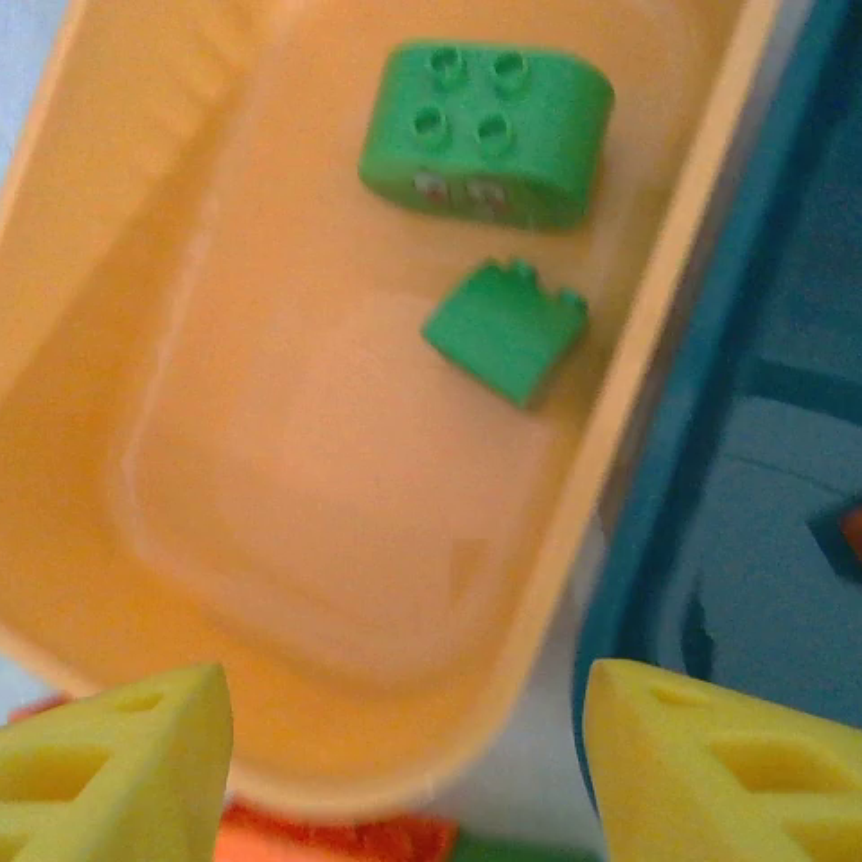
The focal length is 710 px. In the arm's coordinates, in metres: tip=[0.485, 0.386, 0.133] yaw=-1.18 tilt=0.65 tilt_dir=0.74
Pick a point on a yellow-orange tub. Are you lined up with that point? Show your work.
Yellow-orange tub: at (9, 395)
Where the gripper would land if lowered vertically: (501, 615)
Gap right in the image ≈ -0.128 m
Gap up in the image ≈ 0.061 m
Image right, in the arm's axes = (cos(yaw), sin(yaw)) = (cos(-1.18), sin(-1.18)) = (0.381, -0.925)
Image up, in the arm's axes = (-sin(yaw), cos(yaw)) = (0.925, 0.381)
Move = gap right × image right + gap up × image up = -0.128 × (0.381, -0.925) + 0.061 × (0.925, 0.381) = (0.008, 0.142) m
Target = tip + move = (0.485, 0.386) + (0.008, 0.142) = (0.493, 0.528) m
Distance to move = √(0.008² + 0.142²) = 0.142 m
Lined up (within 0.02 m)? 0.142 ≥ 0.02, so no
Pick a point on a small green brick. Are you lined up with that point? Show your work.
Small green brick: at (505, 327)
Where the gripper would land if lowered vertically: (501, 615)
Gap right in the image ≈ 0.006 m
Gap up in the image ≈ 0.073 m
Image right, in the arm's axes = (cos(yaw), sin(yaw)) = (cos(-1.18), sin(-1.18)) = (0.381, -0.925)
Image up, in the arm's axes = (-sin(yaw), cos(yaw)) = (0.925, 0.381)
Move = gap right × image right + gap up × image up = 0.006 × (0.381, -0.925) + 0.073 × (0.925, 0.381) = (0.070, 0.022) m
Target = tip + move = (0.485, 0.386) + (0.070, 0.022) = (0.555, 0.408) m
Distance to move = √(0.070² + 0.022²) = 0.073 m
Lined up (within 0.02 m)? 0.073 ≥ 0.02, so no
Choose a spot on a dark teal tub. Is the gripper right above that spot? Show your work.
Dark teal tub: at (762, 360)
Where the gripper would land if lowered vertically: (501, 615)
Gap right in the image ≈ 0.070 m
Gap up in the image ≈ 0.065 m
Image right, in the arm's axes = (cos(yaw), sin(yaw)) = (cos(-1.18), sin(-1.18)) = (0.381, -0.925)
Image up, in the arm's axes = (-sin(yaw), cos(yaw)) = (0.925, 0.381)
Move = gap right × image right + gap up × image up = 0.070 × (0.381, -0.925) + 0.065 × (0.925, 0.381) = (0.087, -0.040) m
Target = tip + move = (0.485, 0.386) + (0.087, -0.040) = (0.572, 0.346) m
Distance to move = √(0.087² + (-0.040)²) = 0.096 m
Lined up (within 0.02 m)? 0.096 ≥ 0.02, so no
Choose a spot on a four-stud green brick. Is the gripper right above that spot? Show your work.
Four-stud green brick: at (489, 130)
Where the gripper would land if lowered vertically: (501, 615)
Gap right in the image ≈ 0.006 m
Gap up in the image ≈ 0.117 m
Image right, in the arm's axes = (cos(yaw), sin(yaw)) = (cos(-1.18), sin(-1.18)) = (0.381, -0.925)
Image up, in the arm's axes = (-sin(yaw), cos(yaw)) = (0.925, 0.381)
Move = gap right × image right + gap up × image up = 0.006 × (0.381, -0.925) + 0.117 × (0.925, 0.381) = (0.111, 0.039) m
Target = tip + move = (0.485, 0.386) + (0.111, 0.039) = (0.596, 0.425) m
Distance to move = √(0.111² + 0.039²) = 0.118 m
Lined up (within 0.02 m)? 0.118 ≥ 0.02, so no
